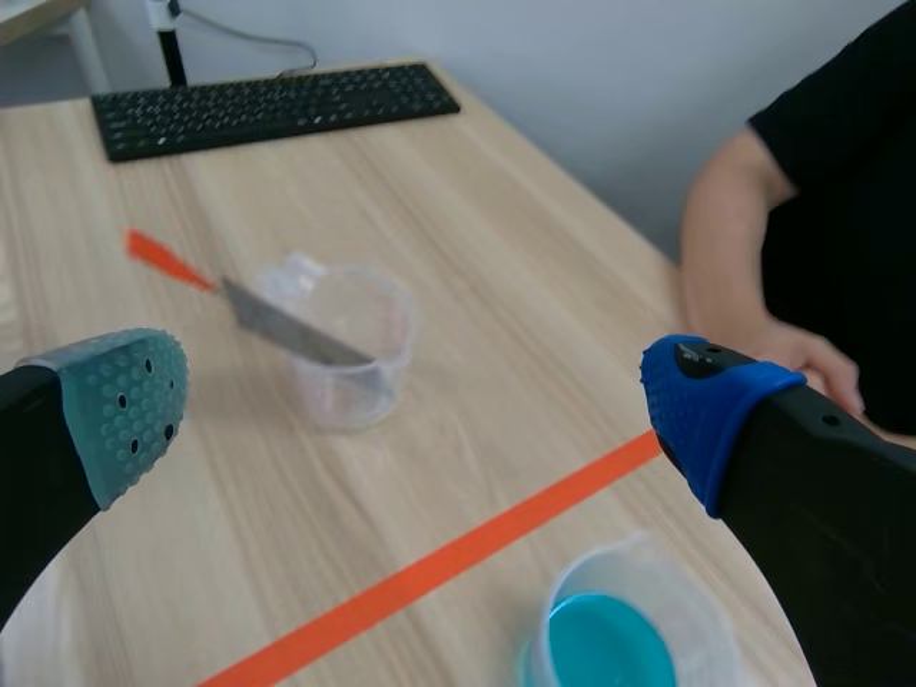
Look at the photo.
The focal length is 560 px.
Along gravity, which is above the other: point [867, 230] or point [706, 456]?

point [706, 456]

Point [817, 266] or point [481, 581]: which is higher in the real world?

point [817, 266]

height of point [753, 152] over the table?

~11.4 cm

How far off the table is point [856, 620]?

~29.2 cm

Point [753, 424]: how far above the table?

~29.1 cm

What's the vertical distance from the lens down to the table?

~35.7 cm

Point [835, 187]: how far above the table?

~10.7 cm

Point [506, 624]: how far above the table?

~0.0 cm

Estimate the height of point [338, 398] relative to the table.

~4.9 cm

